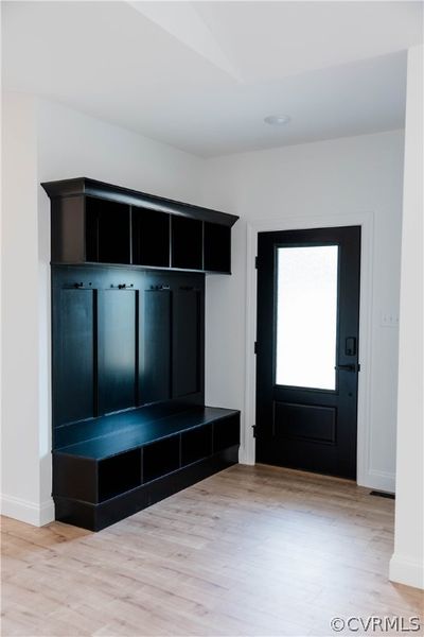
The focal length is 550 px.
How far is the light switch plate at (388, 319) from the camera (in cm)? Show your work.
Endpoints: (379, 320), (398, 320)
Actual span ≈ 15.1 cm
Span in the image = 398 - 379 = 19 px
Distance = focal length × actual span / span in the image = 550 × 15.1 / 19 = 437.1 cm
